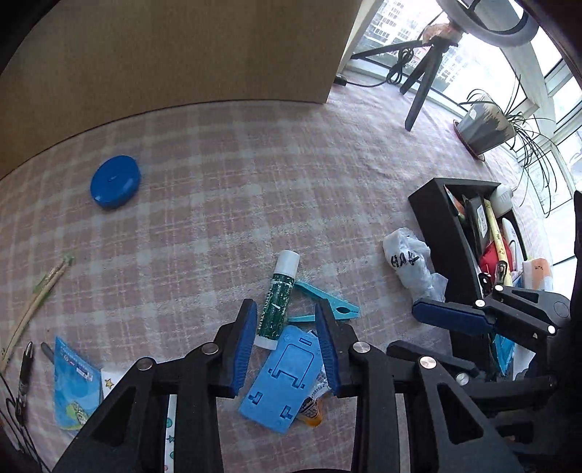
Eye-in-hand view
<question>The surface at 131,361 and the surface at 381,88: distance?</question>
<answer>Best guess: 54 centimetres.</answer>
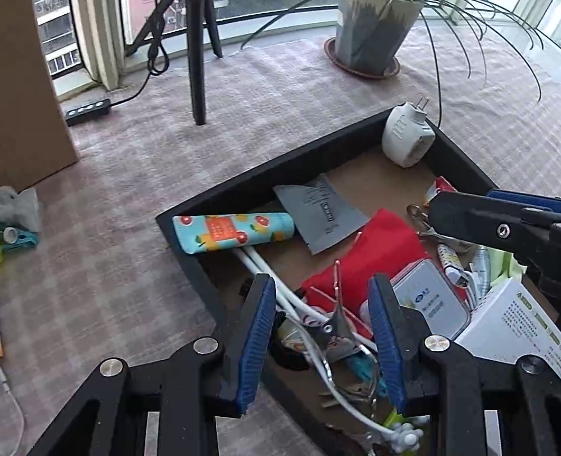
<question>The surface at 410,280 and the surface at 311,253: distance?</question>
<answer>Best guess: 10 centimetres.</answer>
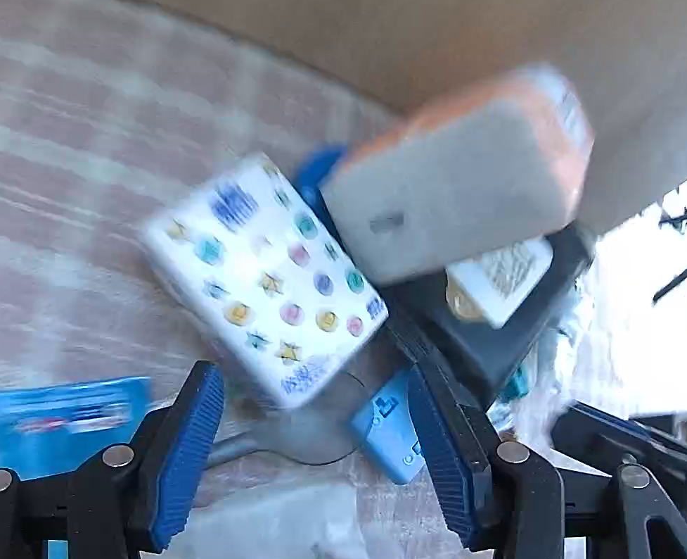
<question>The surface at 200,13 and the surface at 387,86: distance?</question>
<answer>Best guess: 10 centimetres.</answer>
